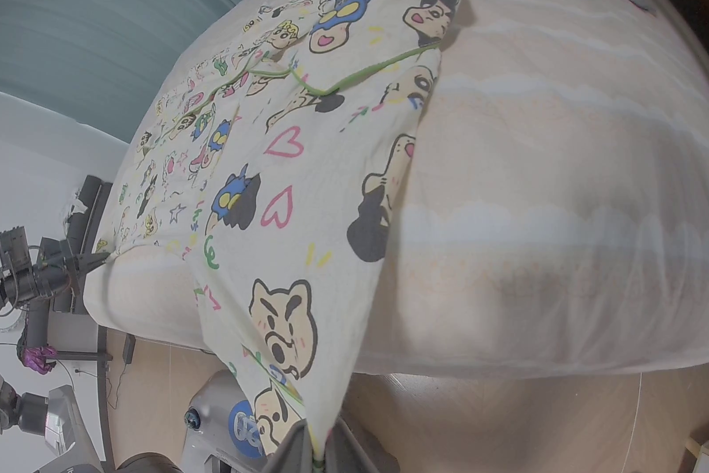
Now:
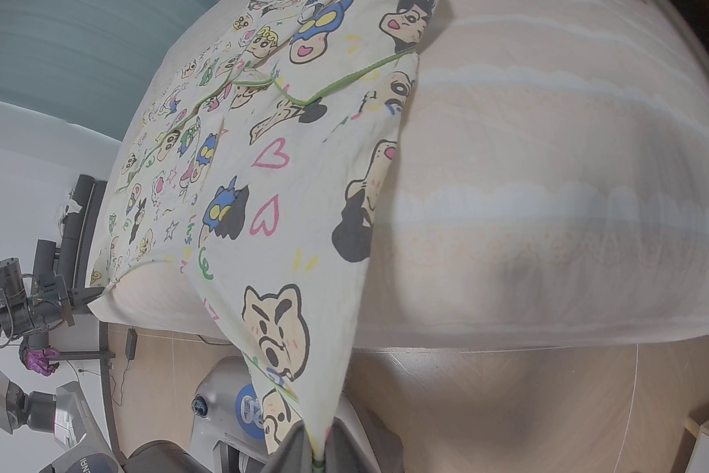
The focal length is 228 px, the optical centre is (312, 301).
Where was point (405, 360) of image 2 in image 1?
[405, 380]
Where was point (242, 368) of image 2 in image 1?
[235, 384]
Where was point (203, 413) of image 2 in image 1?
[196, 426]
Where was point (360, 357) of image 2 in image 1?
[361, 376]
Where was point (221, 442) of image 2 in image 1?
[213, 457]
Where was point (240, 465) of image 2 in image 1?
out of view
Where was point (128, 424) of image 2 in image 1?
[121, 430]
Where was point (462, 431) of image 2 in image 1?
[461, 454]
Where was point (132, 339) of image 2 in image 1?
[130, 344]
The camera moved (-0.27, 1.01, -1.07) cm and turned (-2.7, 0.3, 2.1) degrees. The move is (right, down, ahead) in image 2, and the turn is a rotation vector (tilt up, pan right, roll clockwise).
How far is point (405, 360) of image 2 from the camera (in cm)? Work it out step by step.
Same point in image 1: (405, 380)
Lens distortion: too large to triangulate
Estimated depth ~ 48.7 cm
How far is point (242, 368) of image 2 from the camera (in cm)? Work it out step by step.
Same point in image 1: (235, 384)
Lens distortion: small
Corrected for the turn = (235, 384) rotated by (2.7, -0.3, -2.1) degrees = (238, 375)
Disparity in y = 375 - 368 = 7 px, too small to triangulate
Estimated depth ~ 41.3 cm
